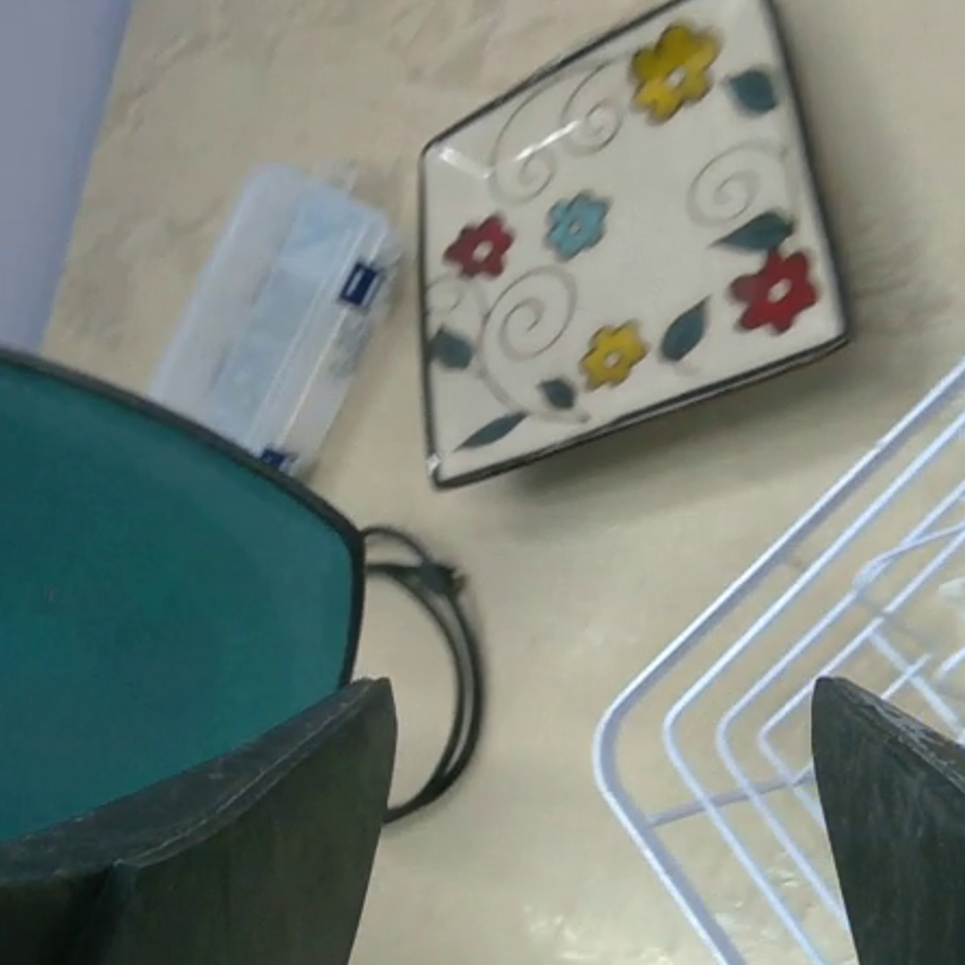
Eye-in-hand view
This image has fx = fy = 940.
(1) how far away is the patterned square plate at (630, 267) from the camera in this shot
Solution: 43.6 cm
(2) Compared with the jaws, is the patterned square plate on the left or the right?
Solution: Right
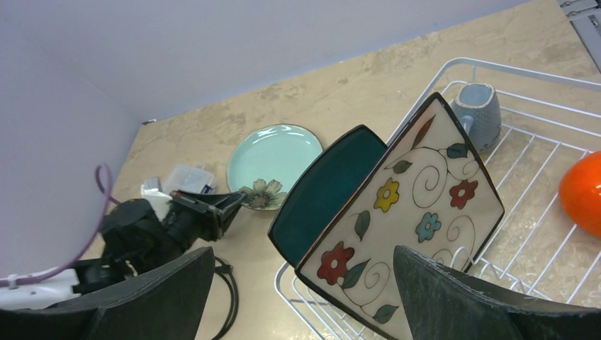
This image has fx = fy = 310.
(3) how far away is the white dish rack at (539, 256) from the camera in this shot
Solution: 36.8 cm
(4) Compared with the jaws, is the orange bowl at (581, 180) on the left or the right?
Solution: Right
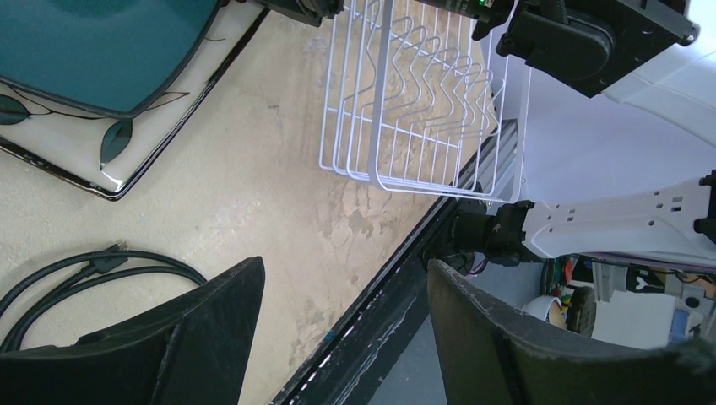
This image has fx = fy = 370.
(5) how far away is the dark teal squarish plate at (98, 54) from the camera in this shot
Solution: 21.4 cm
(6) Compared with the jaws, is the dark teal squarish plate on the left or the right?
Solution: Left
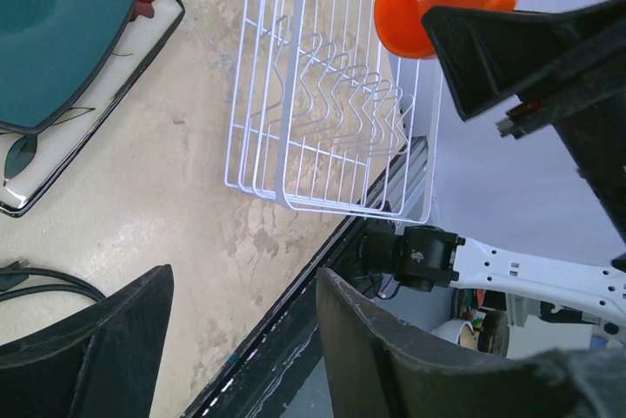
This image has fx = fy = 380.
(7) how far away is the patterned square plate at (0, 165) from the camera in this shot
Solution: 23.1 cm
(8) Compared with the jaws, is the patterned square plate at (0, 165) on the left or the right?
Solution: Left
